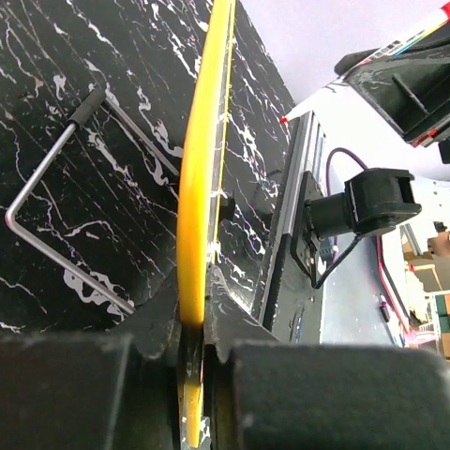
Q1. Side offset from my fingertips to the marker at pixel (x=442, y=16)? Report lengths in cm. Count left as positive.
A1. -17

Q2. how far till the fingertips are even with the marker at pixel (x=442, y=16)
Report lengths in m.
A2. 0.19

